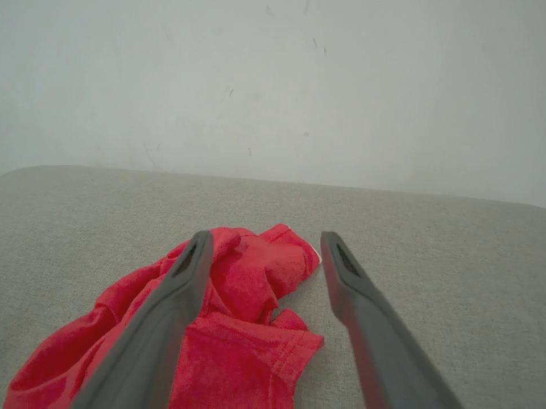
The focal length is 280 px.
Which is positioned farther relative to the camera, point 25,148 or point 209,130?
point 25,148

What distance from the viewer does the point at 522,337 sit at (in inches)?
8.80

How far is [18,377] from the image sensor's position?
0.174m

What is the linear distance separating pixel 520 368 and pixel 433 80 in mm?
452

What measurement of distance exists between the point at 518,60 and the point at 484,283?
1.299 feet

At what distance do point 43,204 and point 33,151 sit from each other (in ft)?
1.679

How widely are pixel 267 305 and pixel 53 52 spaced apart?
2.457 ft

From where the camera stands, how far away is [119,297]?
8.67 inches

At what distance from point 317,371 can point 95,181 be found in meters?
0.487

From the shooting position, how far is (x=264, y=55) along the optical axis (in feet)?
1.726

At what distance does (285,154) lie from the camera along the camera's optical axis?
61.6 centimetres

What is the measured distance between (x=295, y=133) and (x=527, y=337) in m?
0.478

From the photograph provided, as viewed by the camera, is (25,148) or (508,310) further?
(25,148)

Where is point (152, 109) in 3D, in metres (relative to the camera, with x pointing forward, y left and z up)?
(0.633, 0.268, 0.210)

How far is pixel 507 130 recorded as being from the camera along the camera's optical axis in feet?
1.633

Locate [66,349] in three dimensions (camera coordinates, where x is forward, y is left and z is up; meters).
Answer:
(0.192, 0.152, -0.106)

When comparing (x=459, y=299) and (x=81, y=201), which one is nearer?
(x=459, y=299)

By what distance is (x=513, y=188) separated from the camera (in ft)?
1.775

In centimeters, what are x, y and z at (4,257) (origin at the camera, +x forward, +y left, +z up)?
(31.2, 31.6, -6.2)

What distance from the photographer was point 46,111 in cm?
70.0

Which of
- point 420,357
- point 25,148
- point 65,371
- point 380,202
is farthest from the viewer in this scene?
point 25,148

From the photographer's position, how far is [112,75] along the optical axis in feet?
2.007

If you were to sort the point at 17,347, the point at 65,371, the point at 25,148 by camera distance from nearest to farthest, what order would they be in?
1. the point at 65,371
2. the point at 17,347
3. the point at 25,148
